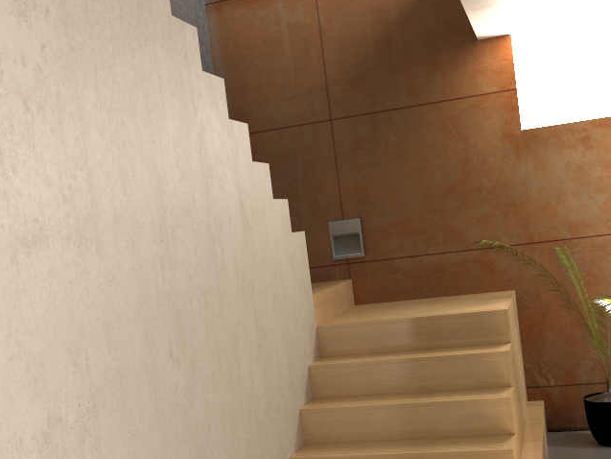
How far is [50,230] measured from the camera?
7.69ft

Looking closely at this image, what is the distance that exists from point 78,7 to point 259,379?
1852 mm

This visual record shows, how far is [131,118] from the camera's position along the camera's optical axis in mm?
2914

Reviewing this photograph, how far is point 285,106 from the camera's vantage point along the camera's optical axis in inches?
230

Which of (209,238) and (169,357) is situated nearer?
(169,357)

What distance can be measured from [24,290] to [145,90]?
1085mm

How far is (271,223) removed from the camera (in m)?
4.25

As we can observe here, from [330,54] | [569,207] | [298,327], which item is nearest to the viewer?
[298,327]

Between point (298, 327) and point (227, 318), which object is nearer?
point (227, 318)

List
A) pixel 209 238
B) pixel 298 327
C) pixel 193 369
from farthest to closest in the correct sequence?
pixel 298 327, pixel 209 238, pixel 193 369

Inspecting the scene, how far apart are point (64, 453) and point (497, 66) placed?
4.04 meters

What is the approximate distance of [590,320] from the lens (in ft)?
17.6

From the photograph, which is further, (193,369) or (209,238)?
(209,238)

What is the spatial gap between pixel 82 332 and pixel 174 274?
0.68m

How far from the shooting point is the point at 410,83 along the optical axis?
5.61 m

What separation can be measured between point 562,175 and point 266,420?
2644mm

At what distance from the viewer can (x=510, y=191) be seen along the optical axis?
215 inches

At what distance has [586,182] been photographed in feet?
17.5

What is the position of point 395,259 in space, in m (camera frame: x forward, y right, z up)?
(5.67, 0.60, -0.20)

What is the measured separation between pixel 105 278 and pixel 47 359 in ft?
1.36

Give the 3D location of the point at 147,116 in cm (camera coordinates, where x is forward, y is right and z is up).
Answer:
(303, -56, 40)

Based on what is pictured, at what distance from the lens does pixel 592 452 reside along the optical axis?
4898mm

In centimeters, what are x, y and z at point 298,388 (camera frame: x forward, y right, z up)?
(435, -3, -82)
